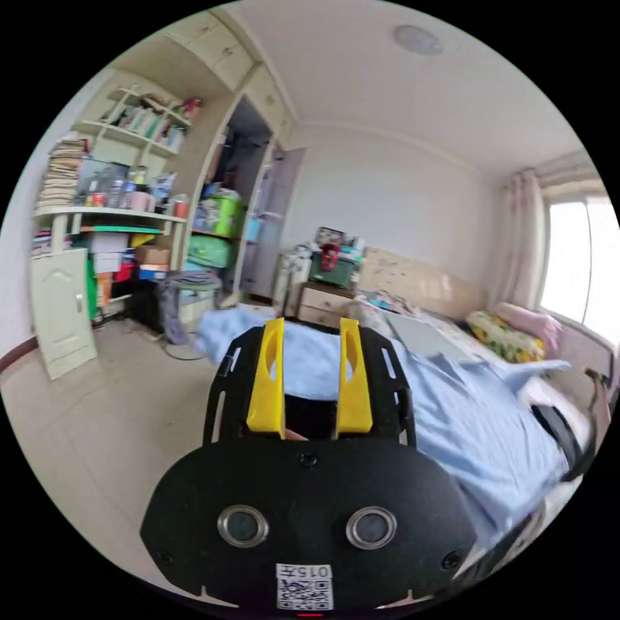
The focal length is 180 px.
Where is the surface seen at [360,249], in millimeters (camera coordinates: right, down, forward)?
(758, -1034, 2687)

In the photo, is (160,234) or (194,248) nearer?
(160,234)

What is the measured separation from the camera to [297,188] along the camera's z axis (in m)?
2.69

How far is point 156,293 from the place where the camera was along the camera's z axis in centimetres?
120.2

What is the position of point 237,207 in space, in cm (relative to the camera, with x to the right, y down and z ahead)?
(-103.4, -150.6, 215.0)

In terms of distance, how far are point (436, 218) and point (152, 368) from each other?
422.6 centimetres

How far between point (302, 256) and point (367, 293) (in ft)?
3.52

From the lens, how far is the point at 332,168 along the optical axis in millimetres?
2508

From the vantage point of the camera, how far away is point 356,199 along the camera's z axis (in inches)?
103.38

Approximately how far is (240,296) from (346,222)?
7.344 ft

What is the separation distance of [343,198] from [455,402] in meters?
3.14

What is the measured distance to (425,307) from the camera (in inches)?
109.61

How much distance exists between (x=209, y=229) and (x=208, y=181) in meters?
0.61

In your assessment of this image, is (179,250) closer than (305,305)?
Yes

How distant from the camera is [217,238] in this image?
6.903ft

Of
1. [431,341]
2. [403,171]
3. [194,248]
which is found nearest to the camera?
[431,341]

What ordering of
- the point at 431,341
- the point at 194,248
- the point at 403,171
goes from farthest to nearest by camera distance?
the point at 403,171
the point at 194,248
the point at 431,341

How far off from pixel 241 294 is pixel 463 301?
410.5cm

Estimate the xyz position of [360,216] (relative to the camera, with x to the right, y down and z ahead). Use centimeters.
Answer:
(81.2, -164.0, 269.4)

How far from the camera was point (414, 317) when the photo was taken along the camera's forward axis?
2.14 meters

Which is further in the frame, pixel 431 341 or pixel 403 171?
pixel 403 171

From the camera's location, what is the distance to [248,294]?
10.797 feet

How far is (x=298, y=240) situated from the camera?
292.7 centimetres
